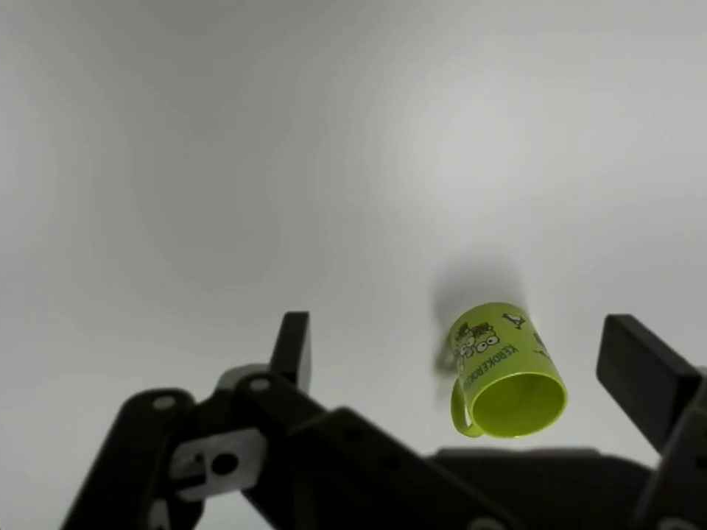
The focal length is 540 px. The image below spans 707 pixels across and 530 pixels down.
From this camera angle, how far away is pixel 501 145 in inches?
17.03

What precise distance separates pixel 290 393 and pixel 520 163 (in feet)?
1.241

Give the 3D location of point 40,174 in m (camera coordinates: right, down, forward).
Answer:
(-0.247, -0.071, 0.429)

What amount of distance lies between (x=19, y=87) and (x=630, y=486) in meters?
0.447

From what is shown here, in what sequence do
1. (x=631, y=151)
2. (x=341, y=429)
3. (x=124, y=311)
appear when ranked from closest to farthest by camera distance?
(x=341, y=429) < (x=631, y=151) < (x=124, y=311)

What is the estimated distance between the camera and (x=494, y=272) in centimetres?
50.4

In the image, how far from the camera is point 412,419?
0.618 m

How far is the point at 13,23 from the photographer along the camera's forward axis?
1.205ft

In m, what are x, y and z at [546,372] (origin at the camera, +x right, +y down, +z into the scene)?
(0.161, 0.090, 0.449)

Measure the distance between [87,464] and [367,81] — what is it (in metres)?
0.546

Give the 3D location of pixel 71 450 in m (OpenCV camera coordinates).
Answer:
(-0.322, 0.212, 0.619)

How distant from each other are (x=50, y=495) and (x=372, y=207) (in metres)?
0.550

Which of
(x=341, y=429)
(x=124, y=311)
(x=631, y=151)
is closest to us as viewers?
(x=341, y=429)

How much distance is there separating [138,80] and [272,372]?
340 millimetres

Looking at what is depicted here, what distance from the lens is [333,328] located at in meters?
0.535

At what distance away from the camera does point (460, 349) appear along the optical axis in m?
0.506

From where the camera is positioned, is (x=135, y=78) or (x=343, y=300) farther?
(x=343, y=300)

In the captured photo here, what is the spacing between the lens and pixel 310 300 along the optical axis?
513mm

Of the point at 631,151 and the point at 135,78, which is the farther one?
the point at 631,151

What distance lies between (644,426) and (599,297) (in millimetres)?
425

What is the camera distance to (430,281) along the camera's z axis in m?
0.507

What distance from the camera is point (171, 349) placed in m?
0.540
